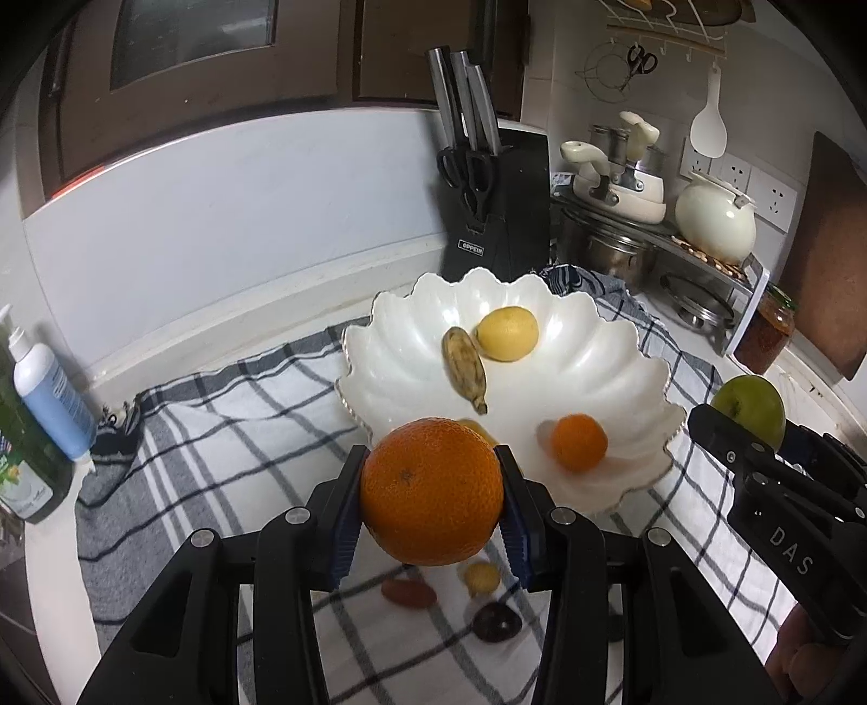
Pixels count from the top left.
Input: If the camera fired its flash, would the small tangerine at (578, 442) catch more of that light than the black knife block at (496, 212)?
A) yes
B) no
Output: A
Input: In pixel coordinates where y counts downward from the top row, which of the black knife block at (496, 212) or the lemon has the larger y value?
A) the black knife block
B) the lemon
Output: B
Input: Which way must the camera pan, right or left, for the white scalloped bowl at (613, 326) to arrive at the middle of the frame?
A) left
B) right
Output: B
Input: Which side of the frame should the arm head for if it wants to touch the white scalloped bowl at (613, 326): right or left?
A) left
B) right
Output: B
